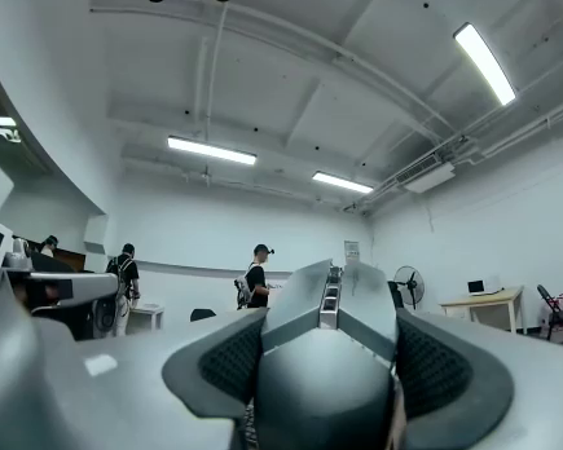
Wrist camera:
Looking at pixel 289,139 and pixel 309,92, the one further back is pixel 289,139.
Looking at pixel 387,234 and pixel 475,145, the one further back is pixel 387,234.
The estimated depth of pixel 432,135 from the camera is 2.4m.
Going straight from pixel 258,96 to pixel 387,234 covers 4.4m.
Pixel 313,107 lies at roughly 2.7m from the camera.
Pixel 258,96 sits 2.6m from the camera.
